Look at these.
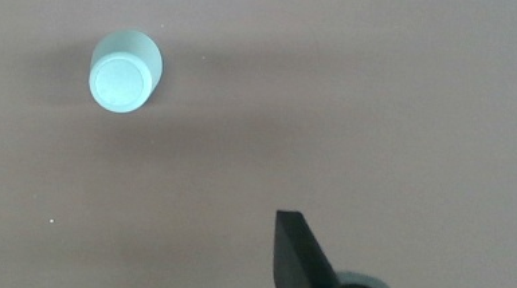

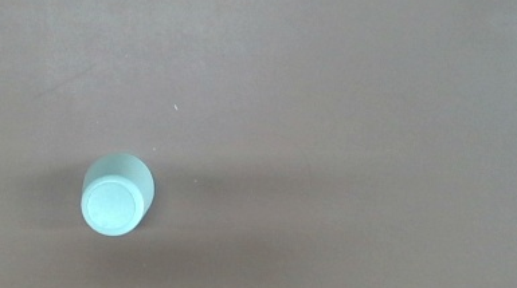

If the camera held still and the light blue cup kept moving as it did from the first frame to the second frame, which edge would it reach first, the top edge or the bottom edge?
the bottom edge
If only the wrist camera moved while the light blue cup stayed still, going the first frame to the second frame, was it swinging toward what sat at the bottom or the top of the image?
the top
